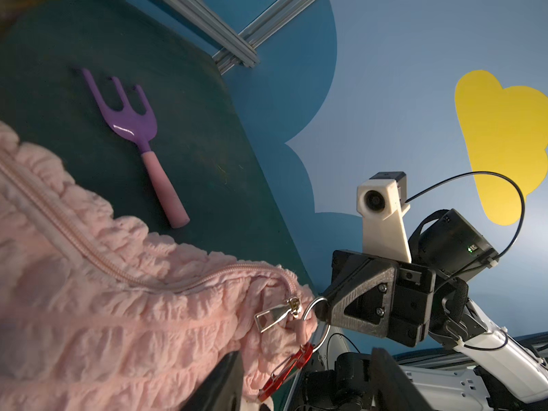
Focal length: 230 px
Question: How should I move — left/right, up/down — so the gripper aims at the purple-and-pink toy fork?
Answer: Left 227 millimetres, then up 59 millimetres.

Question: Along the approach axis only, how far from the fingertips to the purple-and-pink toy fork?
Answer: 259 millimetres.

